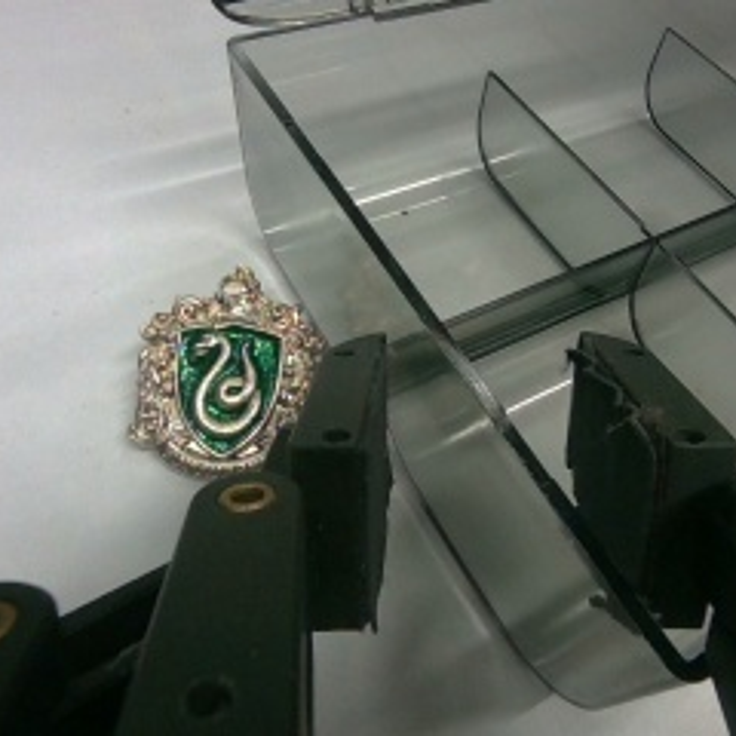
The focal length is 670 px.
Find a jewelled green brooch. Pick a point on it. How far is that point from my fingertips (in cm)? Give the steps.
Where the fingertips would meet: pixel (476, 413), depth ≈ 11.4 cm
Jewelled green brooch: pixel (231, 351), depth ≈ 12.0 cm
Ahead = object depth − fingertip depth = 12.0 − 11.4 = 0.6 cm
Right of the fingertips ≈ -4.4 cm
Down from the fingertips ≈ -1.1 cm
Distance = √(ahead² + right² + down²) = √(0.6² + (-4.4)² + (-1.1)²) = 4.6 cm
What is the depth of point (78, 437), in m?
0.12
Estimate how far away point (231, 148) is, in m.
0.17
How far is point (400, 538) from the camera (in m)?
0.12
